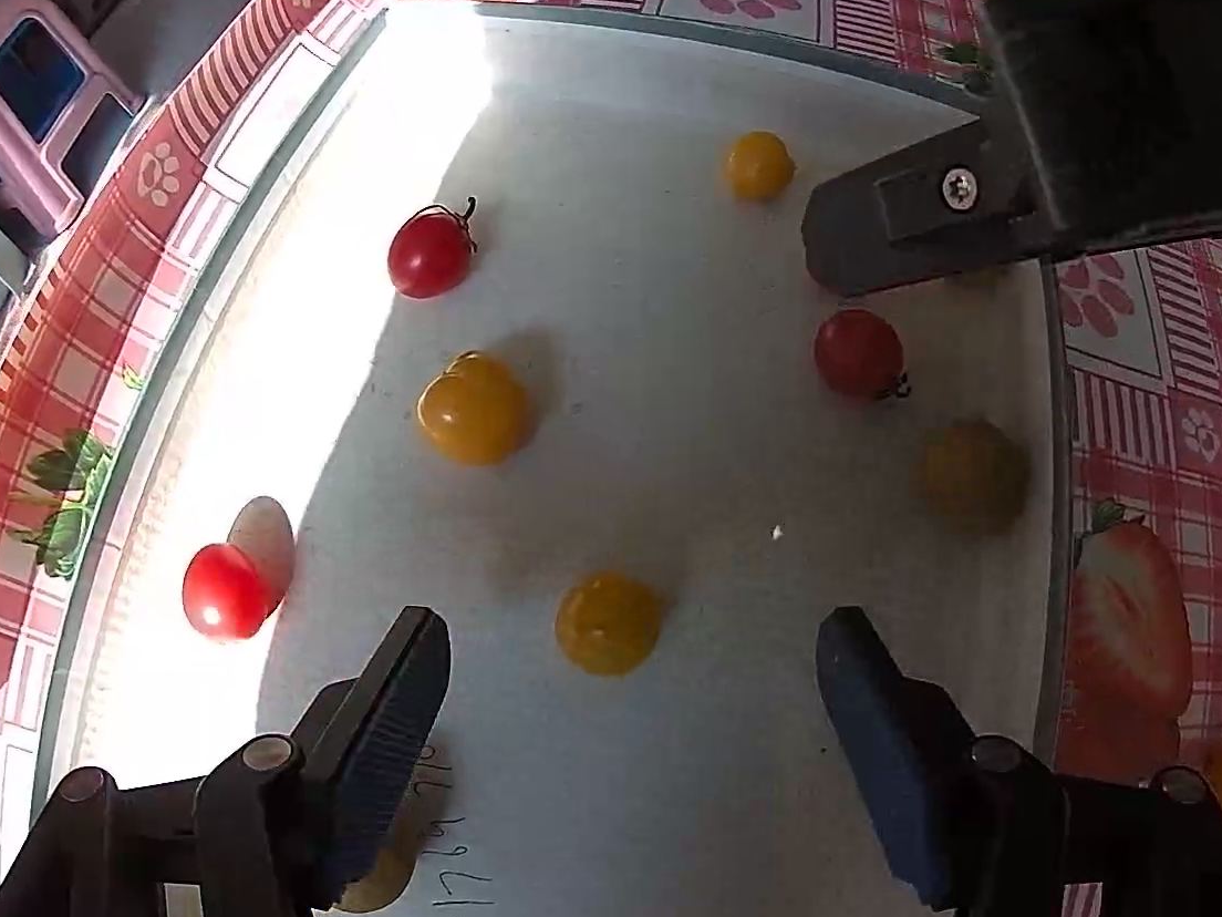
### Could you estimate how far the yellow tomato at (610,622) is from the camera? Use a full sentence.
Relative to the camera, the yellow tomato at (610,622) sits at a depth of 12.8 cm.

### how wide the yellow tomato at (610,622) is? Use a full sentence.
From the image, the width of the yellow tomato at (610,622) is estimated at 2.1 cm.

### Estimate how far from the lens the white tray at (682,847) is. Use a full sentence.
The camera is separated from the white tray at (682,847) by 12.6 cm.

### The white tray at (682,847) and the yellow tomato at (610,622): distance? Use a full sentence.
The 3D distance between the white tray at (682,847) and the yellow tomato at (610,622) comes to 5.4 cm.

